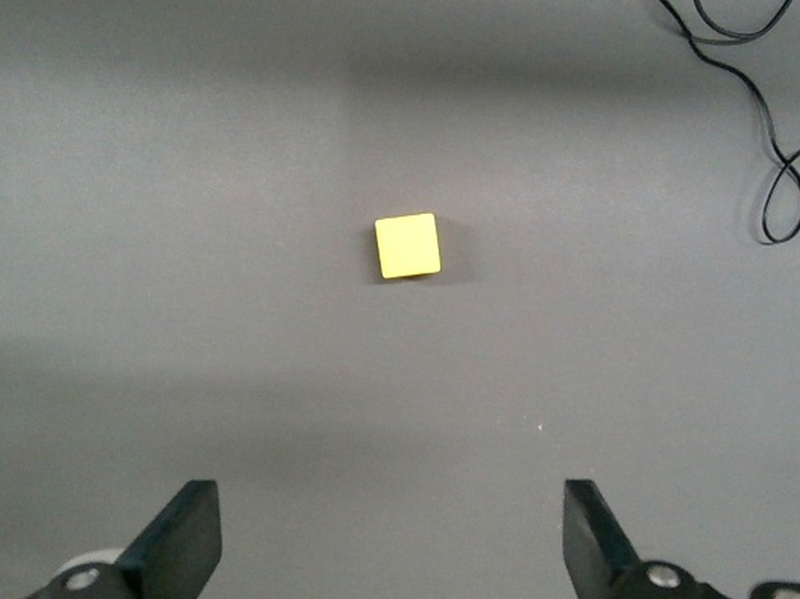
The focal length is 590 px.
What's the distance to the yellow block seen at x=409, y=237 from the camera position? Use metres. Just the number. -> 0.50
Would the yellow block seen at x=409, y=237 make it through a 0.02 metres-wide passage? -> no
